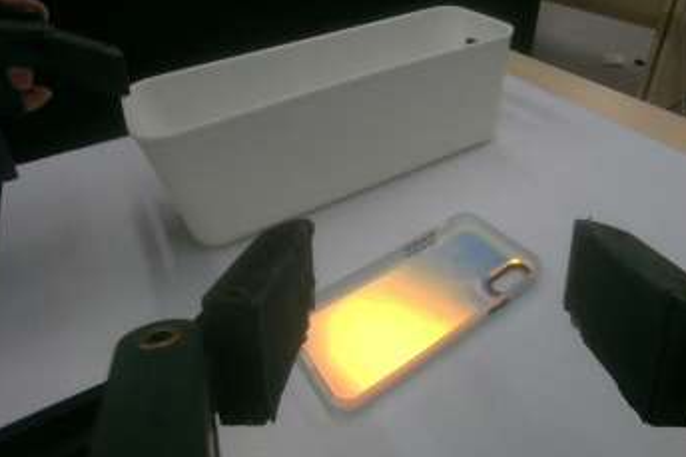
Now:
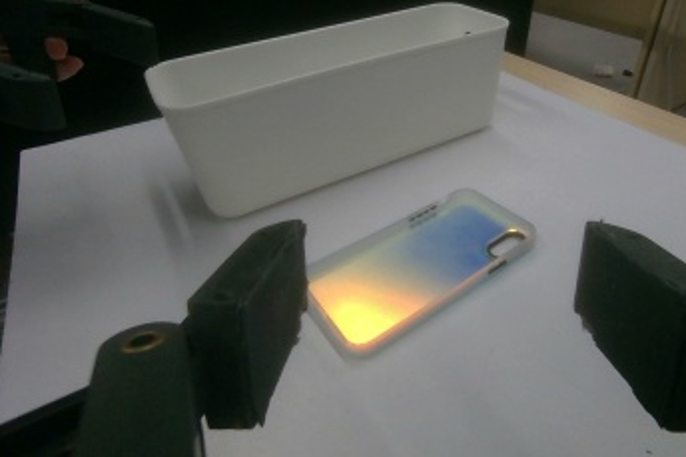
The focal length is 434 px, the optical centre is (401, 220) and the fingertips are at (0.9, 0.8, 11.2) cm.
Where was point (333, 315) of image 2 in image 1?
[320, 364]
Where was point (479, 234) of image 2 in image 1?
[480, 265]
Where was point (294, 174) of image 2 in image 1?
[281, 199]
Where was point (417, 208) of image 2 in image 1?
[414, 235]
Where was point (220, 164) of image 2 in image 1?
[200, 193]
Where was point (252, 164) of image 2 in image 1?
[235, 191]
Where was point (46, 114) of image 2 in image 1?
out of view
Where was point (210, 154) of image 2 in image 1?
[189, 183]
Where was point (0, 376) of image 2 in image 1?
out of view
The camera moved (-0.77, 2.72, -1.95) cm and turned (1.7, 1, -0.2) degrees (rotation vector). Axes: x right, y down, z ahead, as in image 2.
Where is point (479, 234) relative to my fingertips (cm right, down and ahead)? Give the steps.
In image 1: (480, 265)
Lens distortion: small
Corrected for the turn = (480, 265) rotated by (-1.7, -1, 0.2) degrees = (472, 278)
Shift in y = 278 - 234 = 44 px
Pixels from centre = 278 - 220 = 58 px
Depth = (focal length * move down - pixels from centre * move ahead) / shift = (434 * 2.72 - 58 * (-1.95)) / 44 = (1180.48 - (-113.1)) / 44 = 1293.58 / 44 = 29.4 cm
Right of the camera = (x - centre x) * depth / focal length = (479 - 401) * 29.4 / 434 = 5.3 cm
Down from the camera = (y - centre y) * depth / focal length = (234 - 220) * 29.4 / 434 = 0.9 cm
From the fingertips = (right, down, depth) - fingertips = (5.3, 0.9, 29.4) - (0.9, 0.8, 11.2) = (4.4, 0.1, 18.2) cm
If I closed now, would that point be between the fingertips? no
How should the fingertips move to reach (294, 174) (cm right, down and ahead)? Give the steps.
In image 1: (281, 199)
Lens distortion: small
Corrected for the turn = (281, 199) rotated by (-1.7, -1, 0.2) degrees = (273, 211)
Shift in y = 211 - 174 = 37 px
Pixels from centre = 211 - 220 = -9 px
Depth = (focal length * move down - pixels from centre * move ahead) / shift = (434 * 2.72 - (-9) * (-1.95)) / 37 = (1180.48 - 17.55) / 37 = 1162.93 / 37 = 31.4 cm
Right of the camera = (x - centre x) * depth / focal length = (294 - 401) * 31.4 / 434 = -7.7 cm
Down from the camera = (y - centre y) * depth / focal length = (174 - 220) * 31.4 / 434 = -3.3 cm
From the fingertips = (right, down, depth) - fingertips = (-7.7, -3.3, 31.4) - (0.9, 0.8, 11.2) = (-8.6, -4.1, 20.2) cm
If I closed now, would that point be between the fingertips? no
